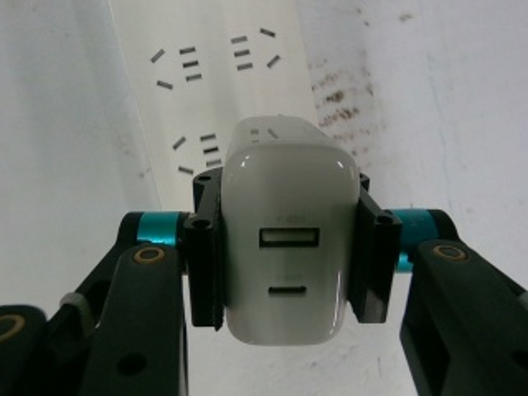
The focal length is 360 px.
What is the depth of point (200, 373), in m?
0.22
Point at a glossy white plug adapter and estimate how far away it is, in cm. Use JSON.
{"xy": [289, 187], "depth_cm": 8.4}
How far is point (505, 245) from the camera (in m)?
0.23
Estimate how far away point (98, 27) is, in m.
0.19
